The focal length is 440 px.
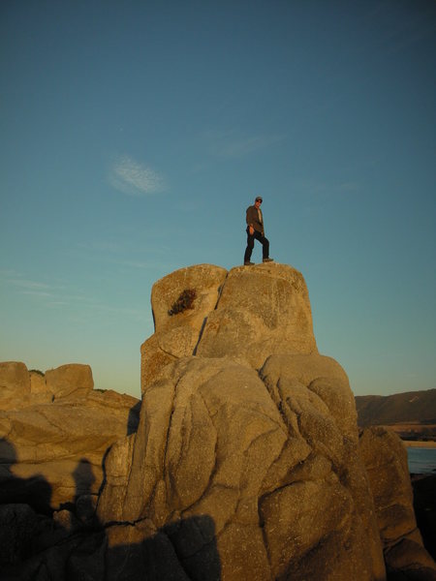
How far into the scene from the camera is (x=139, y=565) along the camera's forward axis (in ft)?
29.0

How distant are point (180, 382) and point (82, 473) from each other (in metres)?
5.39

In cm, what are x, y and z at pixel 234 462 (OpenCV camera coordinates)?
(39, 397, 1016)

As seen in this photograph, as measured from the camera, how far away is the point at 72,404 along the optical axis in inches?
779

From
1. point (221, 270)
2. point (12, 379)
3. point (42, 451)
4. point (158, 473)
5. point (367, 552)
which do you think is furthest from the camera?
point (12, 379)

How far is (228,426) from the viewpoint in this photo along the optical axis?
10.8m

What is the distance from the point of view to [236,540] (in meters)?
8.98

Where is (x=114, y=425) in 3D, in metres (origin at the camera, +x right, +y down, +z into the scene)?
(-3.93, 5.15, 16.77)

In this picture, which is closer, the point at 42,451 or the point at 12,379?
the point at 42,451

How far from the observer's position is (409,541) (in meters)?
10.8

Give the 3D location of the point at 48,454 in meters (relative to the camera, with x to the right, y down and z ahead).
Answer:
(-5.93, 5.76, 15.43)

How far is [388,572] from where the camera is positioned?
9.98 m

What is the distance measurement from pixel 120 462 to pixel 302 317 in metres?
9.44

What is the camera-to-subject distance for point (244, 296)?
18.4 metres

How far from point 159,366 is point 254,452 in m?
9.63

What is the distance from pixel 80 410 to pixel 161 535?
9131mm

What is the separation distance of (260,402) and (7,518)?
21.9 feet

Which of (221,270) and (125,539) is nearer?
(125,539)

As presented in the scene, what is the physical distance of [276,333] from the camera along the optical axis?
17.3 metres

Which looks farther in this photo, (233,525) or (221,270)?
(221,270)

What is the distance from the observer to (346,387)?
12805 millimetres

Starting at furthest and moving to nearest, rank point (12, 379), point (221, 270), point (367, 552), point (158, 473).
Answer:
point (12, 379)
point (221, 270)
point (158, 473)
point (367, 552)

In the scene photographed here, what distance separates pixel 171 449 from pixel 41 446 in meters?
7.05
